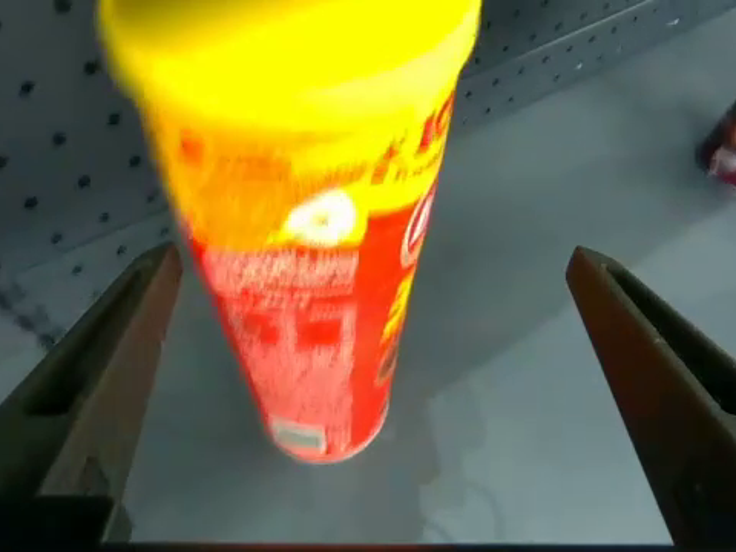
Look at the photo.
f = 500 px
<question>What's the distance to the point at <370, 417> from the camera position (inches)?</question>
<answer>About 8 inches.</answer>
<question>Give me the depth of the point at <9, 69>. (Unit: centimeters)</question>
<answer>The depth is 19 centimeters.</answer>
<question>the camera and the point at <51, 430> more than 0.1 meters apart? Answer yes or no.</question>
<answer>no</answer>
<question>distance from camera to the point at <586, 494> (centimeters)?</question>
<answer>Roughly 24 centimeters from the viewpoint.</answer>
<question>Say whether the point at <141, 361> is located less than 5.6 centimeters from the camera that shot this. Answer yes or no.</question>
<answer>no</answer>
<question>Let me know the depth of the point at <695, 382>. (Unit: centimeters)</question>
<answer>8 centimeters.</answer>
